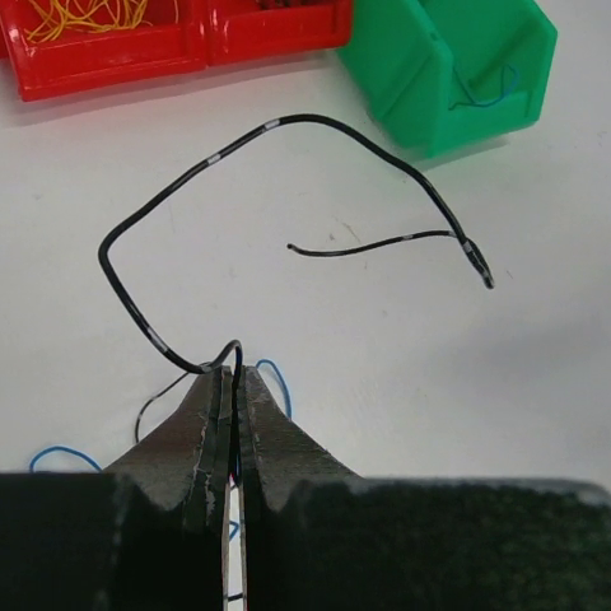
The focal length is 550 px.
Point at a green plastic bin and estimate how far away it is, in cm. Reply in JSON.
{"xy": [430, 45], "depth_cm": 35.0}
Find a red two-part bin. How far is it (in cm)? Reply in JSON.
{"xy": [199, 35], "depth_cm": 34.6}
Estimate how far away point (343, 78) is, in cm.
43.0
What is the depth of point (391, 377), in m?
0.340
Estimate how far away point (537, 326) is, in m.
0.388
